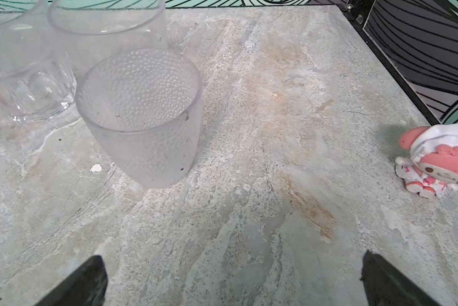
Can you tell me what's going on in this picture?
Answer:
A gripper's dark fingertips reach in over a stone-look surface with clear and frosted cups on the left and a small toy figure at the right edge.
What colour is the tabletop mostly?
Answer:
Mottled grey and beige
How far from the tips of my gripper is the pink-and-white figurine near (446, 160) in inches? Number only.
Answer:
6.6
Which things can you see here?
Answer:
I can see a frosted cup, other clear cups, a small pink-and-white figurine, and two dark gripper tips.
